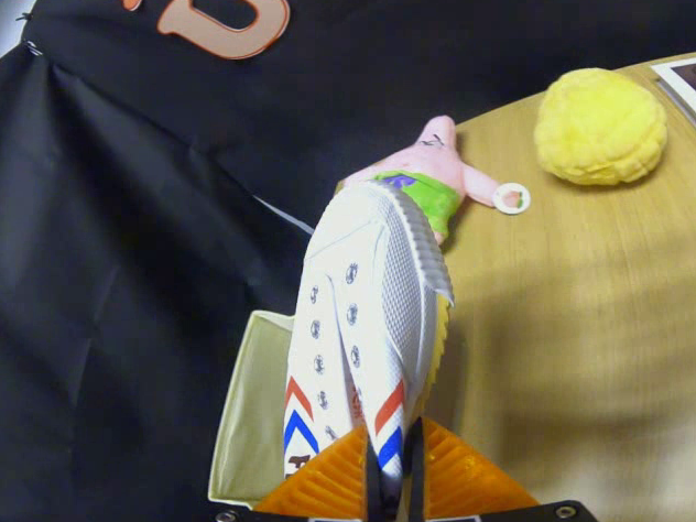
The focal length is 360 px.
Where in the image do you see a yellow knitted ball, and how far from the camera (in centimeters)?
[600, 127], 28.3 centimeters

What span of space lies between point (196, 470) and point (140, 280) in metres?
0.596

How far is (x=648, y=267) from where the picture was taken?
268 millimetres

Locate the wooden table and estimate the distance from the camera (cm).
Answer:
(628, 303), 27.0 cm

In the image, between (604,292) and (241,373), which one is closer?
(604,292)

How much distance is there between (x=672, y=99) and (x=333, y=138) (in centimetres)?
76.7

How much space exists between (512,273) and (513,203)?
11.9cm

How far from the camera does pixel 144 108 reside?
2.799 feet

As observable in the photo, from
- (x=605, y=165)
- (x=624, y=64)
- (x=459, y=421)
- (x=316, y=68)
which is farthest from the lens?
(x=316, y=68)

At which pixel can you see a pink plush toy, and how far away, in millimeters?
(441, 165), 474 millimeters

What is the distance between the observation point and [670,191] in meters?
0.276

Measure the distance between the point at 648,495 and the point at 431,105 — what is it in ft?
2.778

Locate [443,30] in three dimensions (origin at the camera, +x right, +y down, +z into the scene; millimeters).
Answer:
(158, -501, 529)

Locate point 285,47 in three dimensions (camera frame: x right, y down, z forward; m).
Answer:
(-0.153, -0.530, 0.651)

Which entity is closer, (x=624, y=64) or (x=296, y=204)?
(x=624, y=64)

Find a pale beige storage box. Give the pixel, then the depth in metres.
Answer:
[248, 413], 0.363 metres

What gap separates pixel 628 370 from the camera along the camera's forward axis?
0.780 feet

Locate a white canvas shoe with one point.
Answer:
[369,325]

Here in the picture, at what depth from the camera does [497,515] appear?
61 millimetres

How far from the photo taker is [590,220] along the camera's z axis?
34.6 cm

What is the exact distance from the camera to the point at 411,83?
0.678 m

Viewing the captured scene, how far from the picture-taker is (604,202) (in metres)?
0.342
